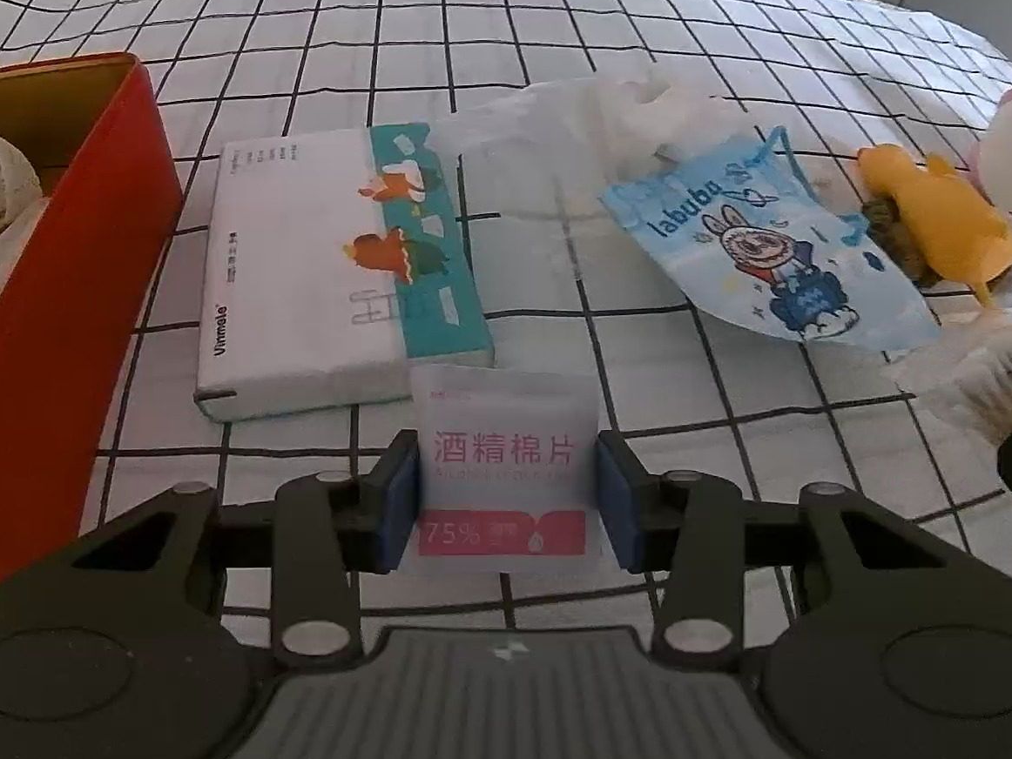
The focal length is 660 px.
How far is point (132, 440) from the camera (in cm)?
17.2
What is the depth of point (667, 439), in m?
0.19
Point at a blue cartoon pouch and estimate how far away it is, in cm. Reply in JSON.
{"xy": [734, 223], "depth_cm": 21.4}
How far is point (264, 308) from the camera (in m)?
0.18
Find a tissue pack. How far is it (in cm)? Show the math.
Position in the image: (338, 278)
Endpoints: (205, 285), (462, 251)
Span in pixels = √((462 − 205)² + (285 − 251)²) = 259 px
Real span ≈ 8.2 cm
Distance from the camera = focal length × real span ÷ span in pixels = 660 × 8.2 ÷ 259 = 20.9 cm
